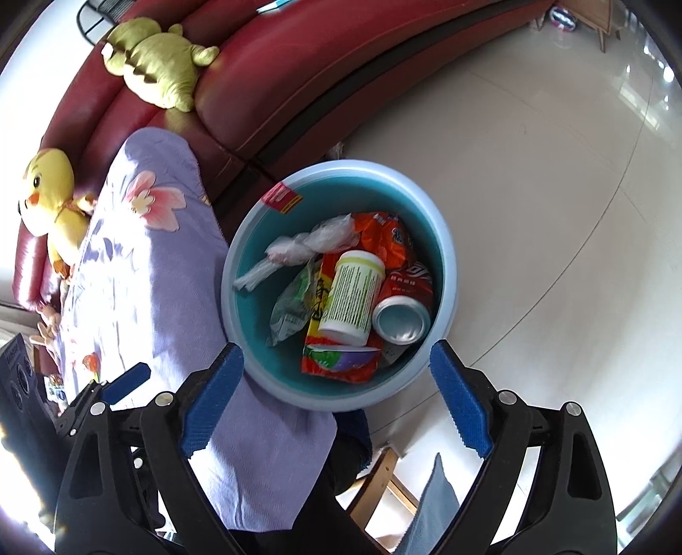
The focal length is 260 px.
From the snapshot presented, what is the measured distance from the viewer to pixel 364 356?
0.23 meters

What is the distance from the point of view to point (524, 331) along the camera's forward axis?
1.577 feet

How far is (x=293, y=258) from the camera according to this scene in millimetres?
282

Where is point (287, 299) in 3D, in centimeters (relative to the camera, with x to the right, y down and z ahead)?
(-5.1, 2.5, 26.3)

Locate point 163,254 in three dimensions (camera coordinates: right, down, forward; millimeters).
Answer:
(-186, -22, 236)

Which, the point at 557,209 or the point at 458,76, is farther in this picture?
the point at 458,76

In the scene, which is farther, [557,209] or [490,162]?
[490,162]

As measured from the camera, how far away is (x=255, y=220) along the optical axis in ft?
0.90

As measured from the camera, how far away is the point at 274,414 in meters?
0.21

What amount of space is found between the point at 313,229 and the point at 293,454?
0.23 meters

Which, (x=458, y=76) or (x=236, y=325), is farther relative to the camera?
(x=458, y=76)

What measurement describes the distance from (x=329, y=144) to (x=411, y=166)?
23.5 cm

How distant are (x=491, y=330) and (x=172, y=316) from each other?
0.60 m

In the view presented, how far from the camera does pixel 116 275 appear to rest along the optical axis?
0.970 ft

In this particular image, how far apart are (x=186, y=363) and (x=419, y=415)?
0.54 meters

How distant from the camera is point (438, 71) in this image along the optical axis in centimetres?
67.9

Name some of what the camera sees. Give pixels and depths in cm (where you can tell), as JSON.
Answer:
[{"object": "tiled floor", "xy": [532, 192], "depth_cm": 51.8}, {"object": "package", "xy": [341, 357], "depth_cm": 22.6}, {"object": "bin", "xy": [445, 239], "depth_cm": 18.8}, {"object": "yellow duck plush", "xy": [50, 200]}]

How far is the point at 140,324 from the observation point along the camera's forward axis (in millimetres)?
230
